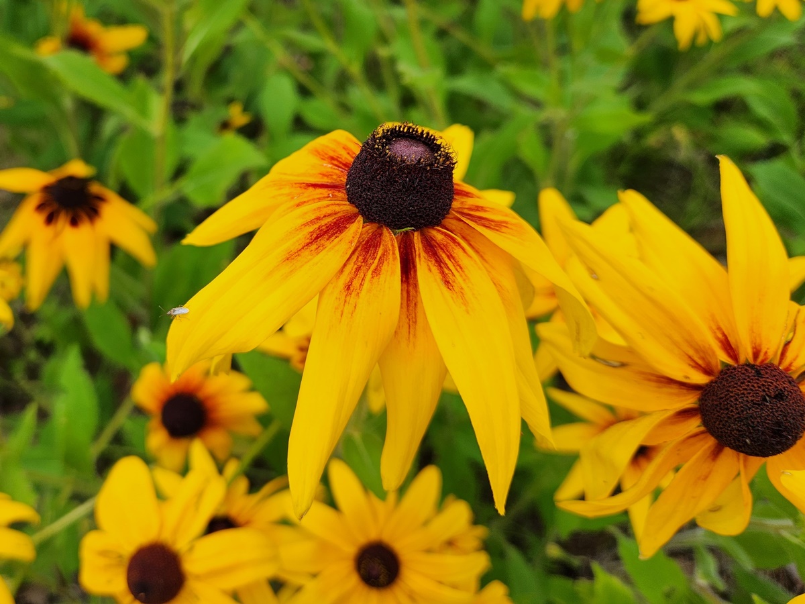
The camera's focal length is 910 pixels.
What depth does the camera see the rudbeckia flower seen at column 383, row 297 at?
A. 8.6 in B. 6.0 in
B
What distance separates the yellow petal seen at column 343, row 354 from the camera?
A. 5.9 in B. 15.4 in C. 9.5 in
A
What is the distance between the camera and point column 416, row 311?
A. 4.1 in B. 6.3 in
B
